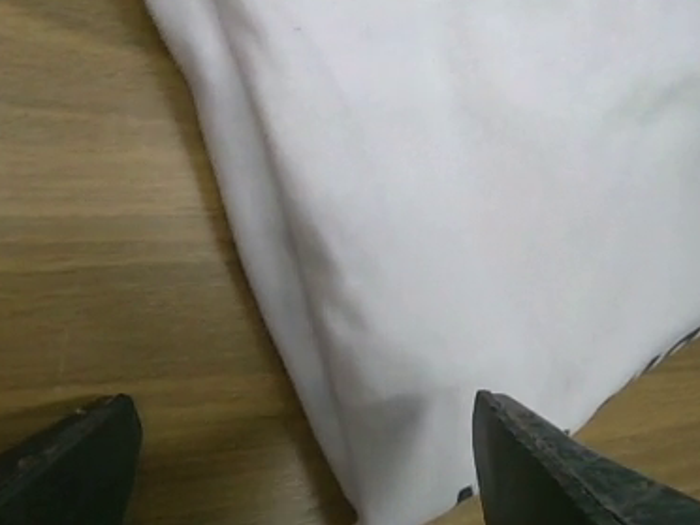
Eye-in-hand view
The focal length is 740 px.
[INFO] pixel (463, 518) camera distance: 7.4 inches
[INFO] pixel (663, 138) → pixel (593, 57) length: 1.3 inches
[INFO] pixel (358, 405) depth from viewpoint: 6.5 inches
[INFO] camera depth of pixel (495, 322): 7.2 inches
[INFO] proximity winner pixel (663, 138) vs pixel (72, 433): pixel (72, 433)
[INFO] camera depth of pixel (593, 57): 7.9 inches
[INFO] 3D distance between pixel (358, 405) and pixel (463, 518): 2.0 inches
